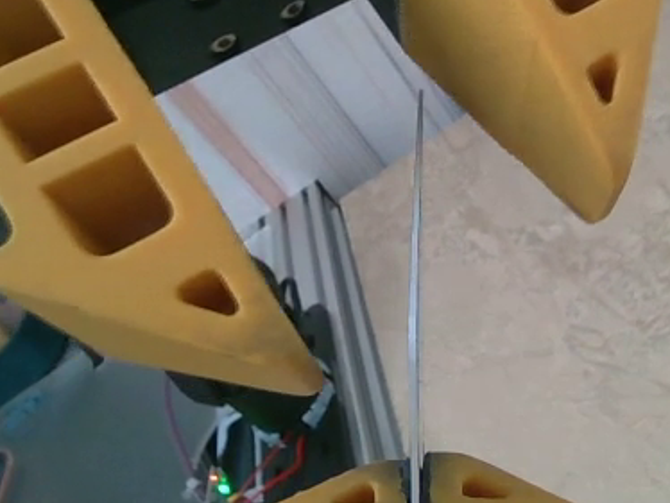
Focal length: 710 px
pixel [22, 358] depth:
33.5 inches.
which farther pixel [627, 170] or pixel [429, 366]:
Pixel [429, 366].
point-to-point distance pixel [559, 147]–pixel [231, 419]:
21.0 inches.
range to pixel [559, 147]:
3.8 inches.
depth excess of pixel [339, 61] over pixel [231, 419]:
5.2 inches.
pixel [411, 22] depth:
5.1 inches.
